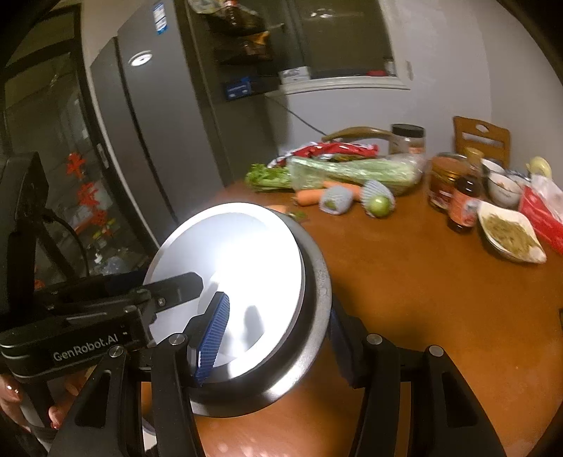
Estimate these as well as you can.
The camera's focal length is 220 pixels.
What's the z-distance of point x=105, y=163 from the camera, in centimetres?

~114.4 cm

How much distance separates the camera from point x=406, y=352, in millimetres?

~70 mm

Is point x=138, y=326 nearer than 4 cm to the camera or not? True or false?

false

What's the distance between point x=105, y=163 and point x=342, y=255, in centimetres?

~169.1 cm

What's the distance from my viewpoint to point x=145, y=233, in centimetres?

~154.0 cm

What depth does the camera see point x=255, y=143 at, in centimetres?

~118.2 cm

